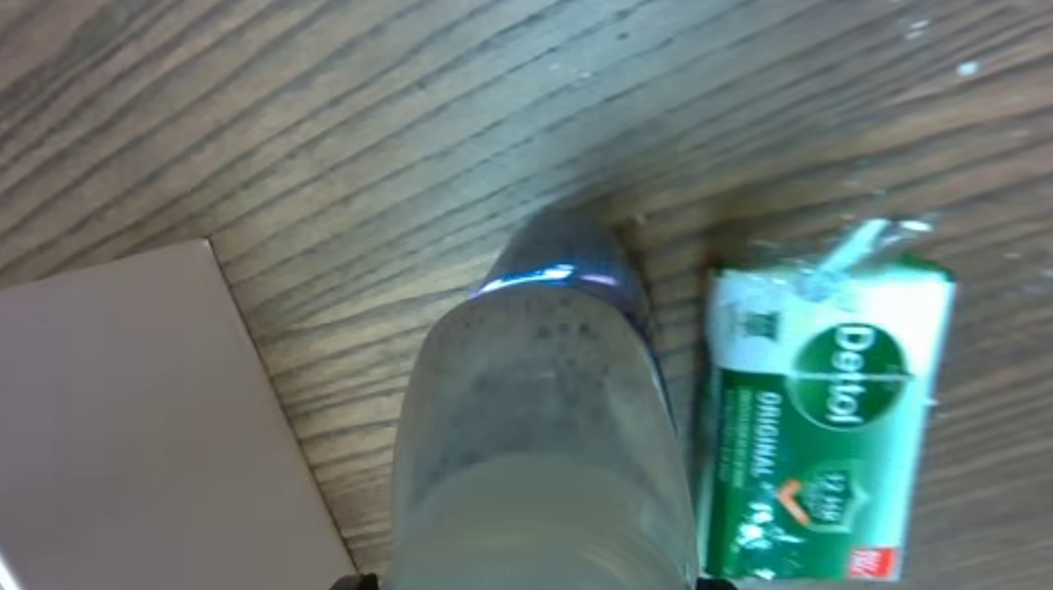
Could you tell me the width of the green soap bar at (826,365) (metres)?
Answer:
0.052 metres
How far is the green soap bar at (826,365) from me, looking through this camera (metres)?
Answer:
0.172 metres
